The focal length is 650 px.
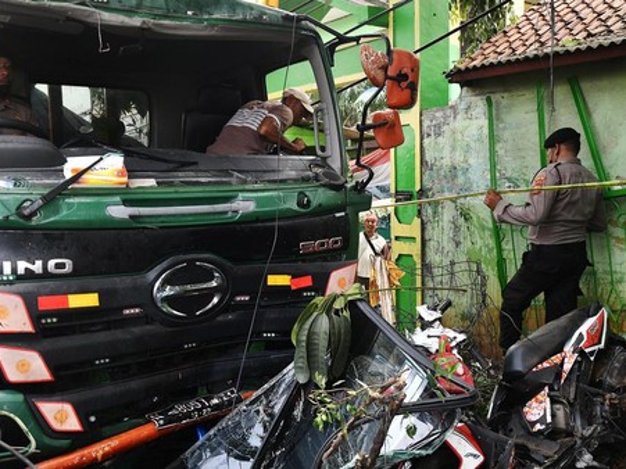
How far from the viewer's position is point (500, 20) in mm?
8669

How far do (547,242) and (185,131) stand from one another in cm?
272

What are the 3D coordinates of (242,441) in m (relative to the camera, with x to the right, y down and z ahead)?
(-0.30, 0.89, 2.81)

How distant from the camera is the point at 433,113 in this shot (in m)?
6.77

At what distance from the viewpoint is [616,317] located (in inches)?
201

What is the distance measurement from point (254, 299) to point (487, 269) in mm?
3559

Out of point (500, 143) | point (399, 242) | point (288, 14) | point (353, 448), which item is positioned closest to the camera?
point (353, 448)

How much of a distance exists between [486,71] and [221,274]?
3.88 meters

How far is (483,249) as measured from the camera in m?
6.18

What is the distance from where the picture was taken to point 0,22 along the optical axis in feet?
10.1

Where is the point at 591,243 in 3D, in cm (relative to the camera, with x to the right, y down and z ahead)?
(227, 7, 522)

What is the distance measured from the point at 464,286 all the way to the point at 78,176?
4537 millimetres

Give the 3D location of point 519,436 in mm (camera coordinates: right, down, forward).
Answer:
(1043, 1018, 3248)

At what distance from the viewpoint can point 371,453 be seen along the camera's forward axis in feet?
6.95

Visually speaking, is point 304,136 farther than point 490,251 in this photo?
No

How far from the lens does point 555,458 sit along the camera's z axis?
3022mm

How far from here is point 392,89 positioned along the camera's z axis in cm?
365

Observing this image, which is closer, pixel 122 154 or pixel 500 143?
pixel 122 154

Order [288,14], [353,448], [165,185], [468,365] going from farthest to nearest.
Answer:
1. [468,365]
2. [288,14]
3. [165,185]
4. [353,448]

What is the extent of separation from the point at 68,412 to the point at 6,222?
0.79 m

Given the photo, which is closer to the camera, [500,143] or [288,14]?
[288,14]

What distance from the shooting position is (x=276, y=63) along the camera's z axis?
4211mm

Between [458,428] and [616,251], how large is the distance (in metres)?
3.05
